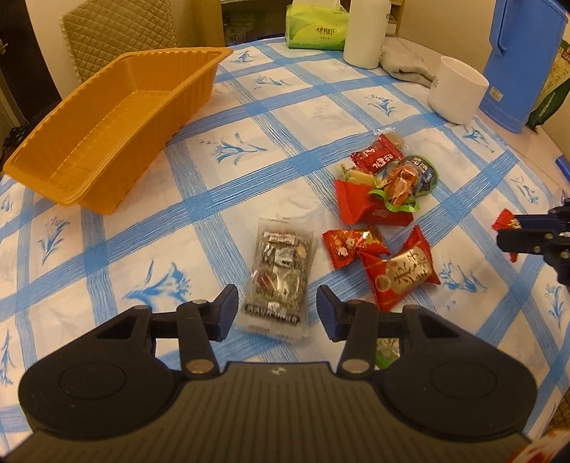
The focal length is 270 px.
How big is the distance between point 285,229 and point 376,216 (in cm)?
7.5

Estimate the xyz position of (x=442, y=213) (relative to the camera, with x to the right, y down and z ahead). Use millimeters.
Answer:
(162, -11, 227)

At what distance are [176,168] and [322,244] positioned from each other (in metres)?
0.163

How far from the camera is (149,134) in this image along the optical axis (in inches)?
8.77

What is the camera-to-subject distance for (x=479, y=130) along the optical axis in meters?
0.315

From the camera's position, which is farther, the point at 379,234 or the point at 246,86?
the point at 246,86

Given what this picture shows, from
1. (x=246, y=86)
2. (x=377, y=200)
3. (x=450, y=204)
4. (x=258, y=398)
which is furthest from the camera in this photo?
(x=246, y=86)

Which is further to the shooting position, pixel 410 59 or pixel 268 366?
pixel 410 59

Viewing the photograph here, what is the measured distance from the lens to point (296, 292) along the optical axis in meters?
0.168

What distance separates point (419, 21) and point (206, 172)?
1.299 metres

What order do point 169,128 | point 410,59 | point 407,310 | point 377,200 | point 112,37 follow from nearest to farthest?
point 407,310
point 377,200
point 169,128
point 410,59
point 112,37

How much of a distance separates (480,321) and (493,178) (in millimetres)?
200

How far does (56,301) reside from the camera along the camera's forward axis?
0.173 metres

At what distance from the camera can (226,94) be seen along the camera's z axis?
0.333 m

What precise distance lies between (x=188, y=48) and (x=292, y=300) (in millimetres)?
346

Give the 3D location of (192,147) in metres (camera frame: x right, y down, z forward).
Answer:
(-0.094, -0.085, 0.271)

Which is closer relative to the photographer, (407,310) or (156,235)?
(407,310)

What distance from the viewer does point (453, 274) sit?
0.192 meters

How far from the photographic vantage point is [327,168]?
0.254 meters

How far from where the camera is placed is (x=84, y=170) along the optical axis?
260 millimetres

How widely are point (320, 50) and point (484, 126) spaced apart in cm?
33.5

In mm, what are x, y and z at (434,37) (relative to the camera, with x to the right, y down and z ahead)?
(710, -855, 825)

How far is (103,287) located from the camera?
0.185 metres
